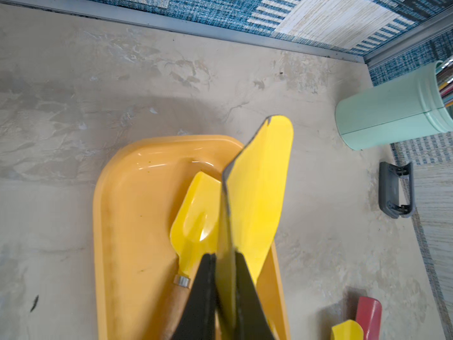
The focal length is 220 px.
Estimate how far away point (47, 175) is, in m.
0.20
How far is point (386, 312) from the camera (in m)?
0.39
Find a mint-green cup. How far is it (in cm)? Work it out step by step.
Pixel: (399, 110)
Edges: (387, 82), (410, 138)
Span in the image = √((410 − 387)² + (138 − 82)²) = 61 px
Physical span ≈ 9.7 cm
Depth = focal length × physical span ÷ span in the image = 220 × 9.7 ÷ 61 = 35.0 cm
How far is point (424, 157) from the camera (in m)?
0.52
